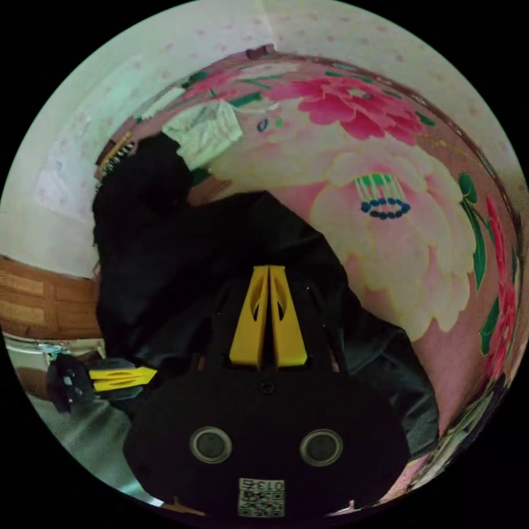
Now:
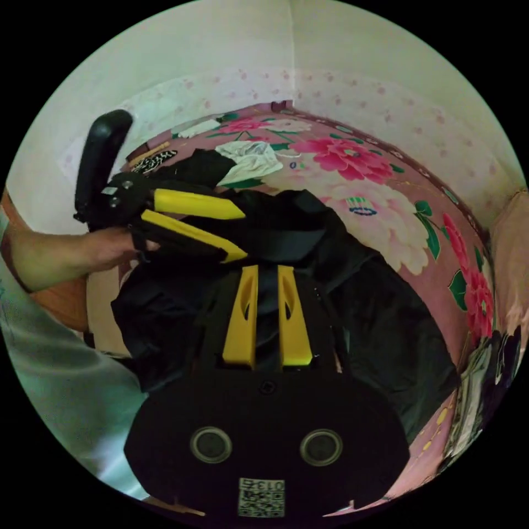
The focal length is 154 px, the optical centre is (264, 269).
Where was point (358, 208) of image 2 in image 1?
[378, 202]
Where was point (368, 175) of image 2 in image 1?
[390, 129]
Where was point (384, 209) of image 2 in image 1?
[422, 198]
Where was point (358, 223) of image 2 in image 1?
[374, 241]
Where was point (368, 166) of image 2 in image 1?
[388, 113]
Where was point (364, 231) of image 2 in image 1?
[384, 259]
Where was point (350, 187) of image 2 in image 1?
[364, 154]
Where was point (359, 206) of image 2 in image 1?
[379, 196]
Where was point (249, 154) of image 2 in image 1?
[198, 125]
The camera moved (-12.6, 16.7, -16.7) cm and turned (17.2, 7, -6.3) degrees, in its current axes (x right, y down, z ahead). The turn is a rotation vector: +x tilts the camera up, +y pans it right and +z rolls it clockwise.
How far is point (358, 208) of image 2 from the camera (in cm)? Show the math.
Same point in image 1: (378, 202)
Lens distortion: too large to triangulate
Estimated depth: about 40.9 cm
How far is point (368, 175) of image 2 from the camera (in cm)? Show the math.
Same point in image 1: (390, 129)
Lens distortion: too large to triangulate
Estimated depth: about 51.7 cm
